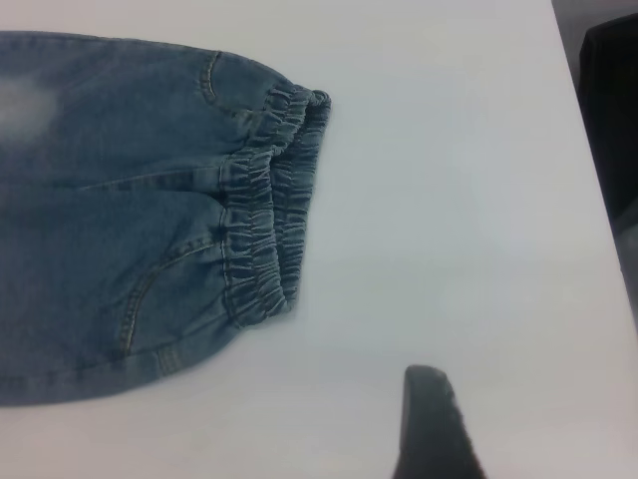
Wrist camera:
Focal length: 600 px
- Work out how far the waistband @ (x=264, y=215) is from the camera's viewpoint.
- 498 millimetres
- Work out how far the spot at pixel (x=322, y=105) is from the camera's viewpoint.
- 570 millimetres
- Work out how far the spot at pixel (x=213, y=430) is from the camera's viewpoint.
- 422 millimetres
